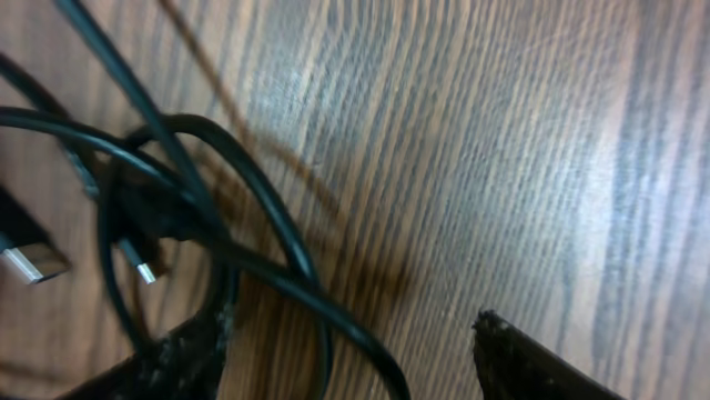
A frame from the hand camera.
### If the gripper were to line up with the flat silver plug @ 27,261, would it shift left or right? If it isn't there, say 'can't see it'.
Left

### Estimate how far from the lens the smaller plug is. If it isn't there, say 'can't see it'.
12.0 cm

